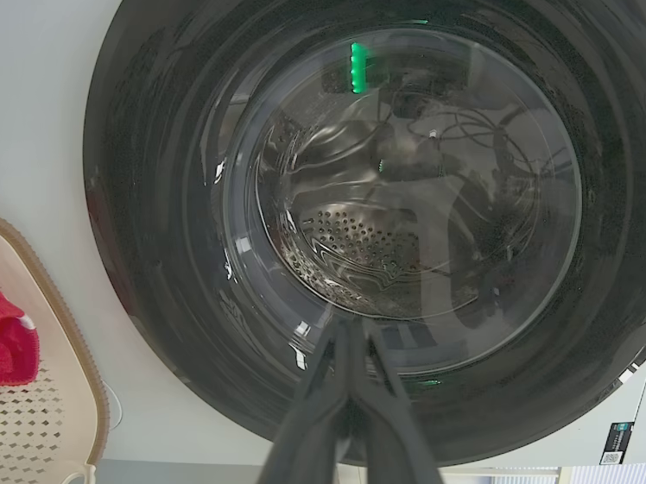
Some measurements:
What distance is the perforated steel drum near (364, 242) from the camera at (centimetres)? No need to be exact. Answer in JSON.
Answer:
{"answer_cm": 38}
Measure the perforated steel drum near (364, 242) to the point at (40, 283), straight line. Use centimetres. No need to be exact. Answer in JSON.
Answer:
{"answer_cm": 28}
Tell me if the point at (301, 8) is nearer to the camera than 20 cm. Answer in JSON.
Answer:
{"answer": false}
